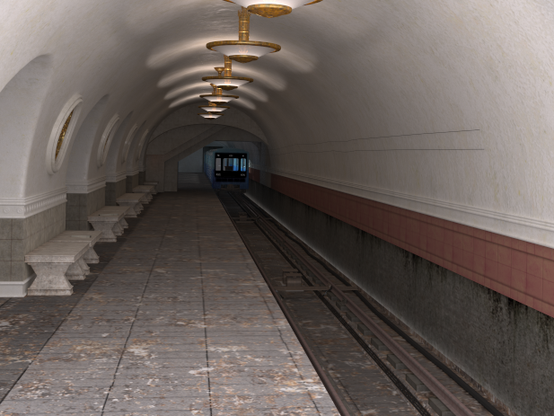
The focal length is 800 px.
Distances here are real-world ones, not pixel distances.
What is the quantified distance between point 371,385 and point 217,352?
12.0 feet

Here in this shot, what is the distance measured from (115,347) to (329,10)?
5469 mm

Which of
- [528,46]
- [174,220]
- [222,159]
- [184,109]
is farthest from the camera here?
[222,159]

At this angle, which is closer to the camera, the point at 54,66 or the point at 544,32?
the point at 544,32

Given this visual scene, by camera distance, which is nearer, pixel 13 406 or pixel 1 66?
pixel 13 406

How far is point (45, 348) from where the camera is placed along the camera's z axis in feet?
24.7

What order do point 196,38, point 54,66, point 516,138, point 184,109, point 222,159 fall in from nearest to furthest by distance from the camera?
point 516,138 → point 54,66 → point 196,38 → point 184,109 → point 222,159

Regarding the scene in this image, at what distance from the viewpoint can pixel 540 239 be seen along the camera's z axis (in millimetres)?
8014

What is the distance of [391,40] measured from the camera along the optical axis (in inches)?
401

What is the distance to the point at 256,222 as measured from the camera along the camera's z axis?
33484 millimetres

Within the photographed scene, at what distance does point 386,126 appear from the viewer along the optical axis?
530 inches

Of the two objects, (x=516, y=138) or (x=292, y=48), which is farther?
(x=292, y=48)

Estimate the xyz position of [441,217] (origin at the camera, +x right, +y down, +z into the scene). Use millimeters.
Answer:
(2315, 138, 11184)

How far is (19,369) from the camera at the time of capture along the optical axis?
6784 mm

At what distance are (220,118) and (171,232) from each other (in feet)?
55.3

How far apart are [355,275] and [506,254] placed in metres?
8.88

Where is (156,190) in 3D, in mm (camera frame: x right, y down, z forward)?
(-5334, -770, 35532)

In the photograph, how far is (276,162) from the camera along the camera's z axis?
3341 cm

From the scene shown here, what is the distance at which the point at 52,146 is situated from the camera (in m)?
11.0

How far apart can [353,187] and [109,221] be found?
5223 millimetres

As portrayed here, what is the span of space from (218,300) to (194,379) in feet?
11.4

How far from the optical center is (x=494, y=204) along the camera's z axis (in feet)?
30.4

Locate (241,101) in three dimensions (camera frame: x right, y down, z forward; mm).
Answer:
(-1356, -4037, 29933)
